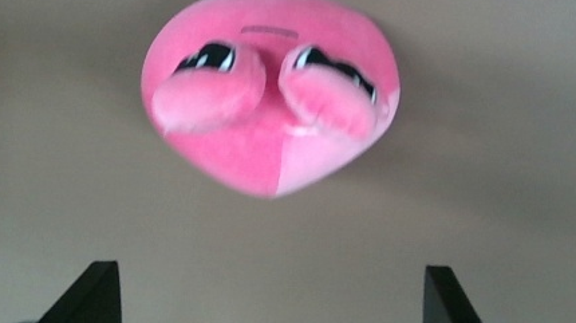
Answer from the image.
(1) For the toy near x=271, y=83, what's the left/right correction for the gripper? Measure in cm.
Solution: left by 1.0
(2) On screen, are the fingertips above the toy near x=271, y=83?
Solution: no
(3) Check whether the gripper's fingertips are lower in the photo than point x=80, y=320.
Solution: no
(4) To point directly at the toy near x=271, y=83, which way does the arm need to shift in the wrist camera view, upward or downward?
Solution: up
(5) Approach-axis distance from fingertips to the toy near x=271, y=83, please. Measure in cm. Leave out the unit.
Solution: 12.3
